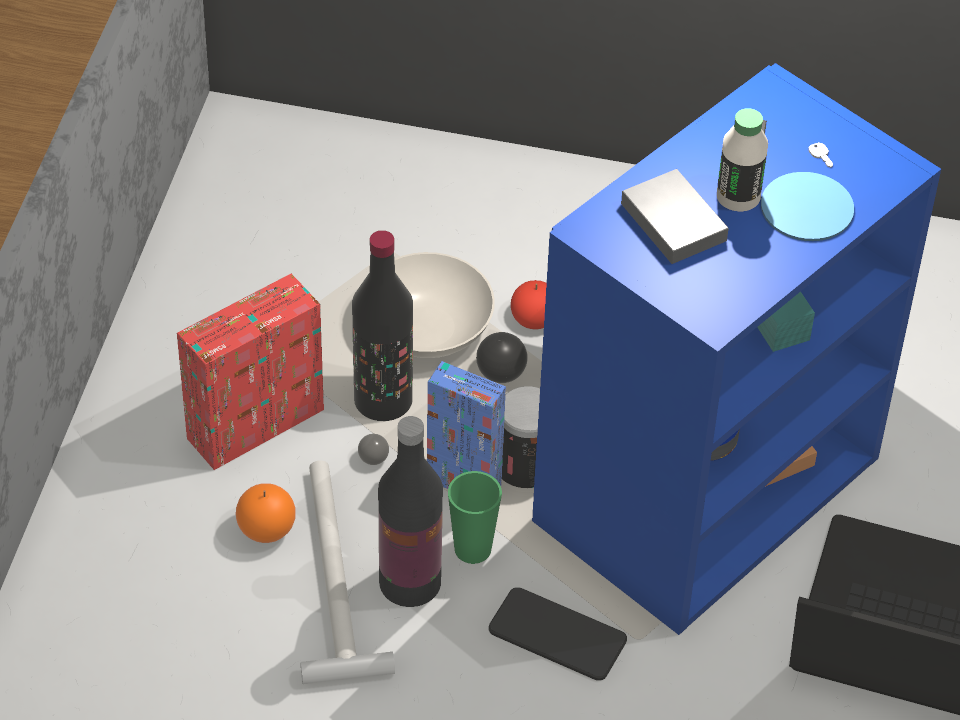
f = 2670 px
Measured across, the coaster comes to 0.1 meters.
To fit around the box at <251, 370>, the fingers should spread 0.2 meters.
